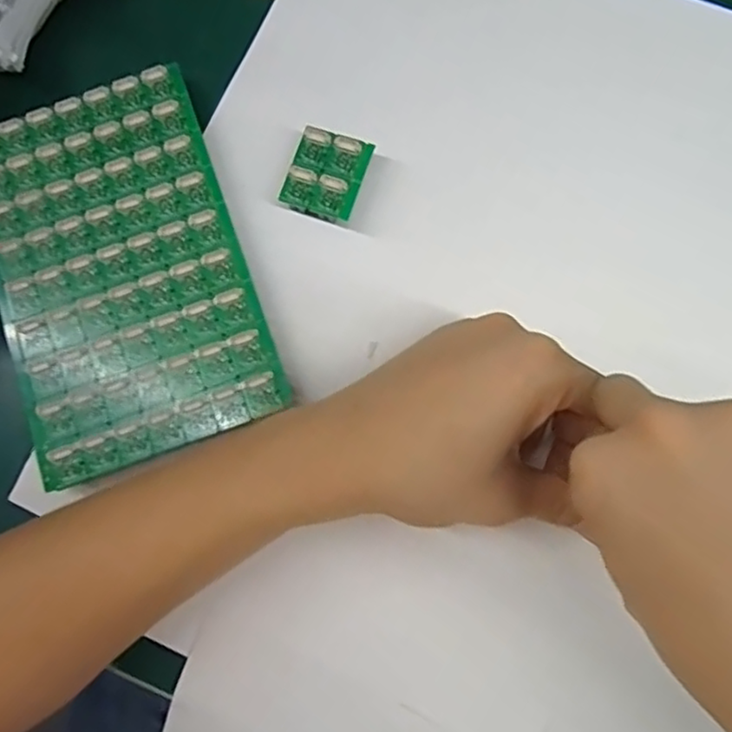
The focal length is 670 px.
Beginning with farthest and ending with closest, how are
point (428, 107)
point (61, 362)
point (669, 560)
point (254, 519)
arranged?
point (428, 107), point (61, 362), point (254, 519), point (669, 560)

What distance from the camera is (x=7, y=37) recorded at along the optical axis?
0.318m

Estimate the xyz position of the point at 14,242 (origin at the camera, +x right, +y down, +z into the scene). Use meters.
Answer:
(-0.177, -0.062, 0.321)

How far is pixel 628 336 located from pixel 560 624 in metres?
0.140

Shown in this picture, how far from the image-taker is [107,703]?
44.8 centimetres

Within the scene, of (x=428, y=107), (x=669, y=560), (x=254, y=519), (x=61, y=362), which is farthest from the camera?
(x=428, y=107)

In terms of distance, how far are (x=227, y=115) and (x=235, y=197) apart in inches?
1.87

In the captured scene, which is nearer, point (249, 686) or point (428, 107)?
point (249, 686)

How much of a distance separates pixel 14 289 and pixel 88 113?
0.324 ft

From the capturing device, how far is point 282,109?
0.357 metres

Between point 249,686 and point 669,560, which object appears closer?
point 669,560

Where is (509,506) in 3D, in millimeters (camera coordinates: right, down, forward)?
(56, 55, 281)

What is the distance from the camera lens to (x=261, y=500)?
0.256m

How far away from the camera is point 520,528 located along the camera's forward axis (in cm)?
32.7

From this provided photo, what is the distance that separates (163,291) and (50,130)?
0.358 ft

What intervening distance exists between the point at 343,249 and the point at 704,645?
238mm

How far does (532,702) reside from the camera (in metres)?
0.330

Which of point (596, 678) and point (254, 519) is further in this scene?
point (596, 678)

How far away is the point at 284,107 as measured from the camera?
0.357 metres

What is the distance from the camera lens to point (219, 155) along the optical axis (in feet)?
1.140

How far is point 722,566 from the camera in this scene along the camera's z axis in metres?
0.199

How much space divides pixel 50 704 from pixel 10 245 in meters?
0.209

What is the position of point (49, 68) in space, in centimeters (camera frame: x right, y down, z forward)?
(-17.8, -16.7, 35.3)
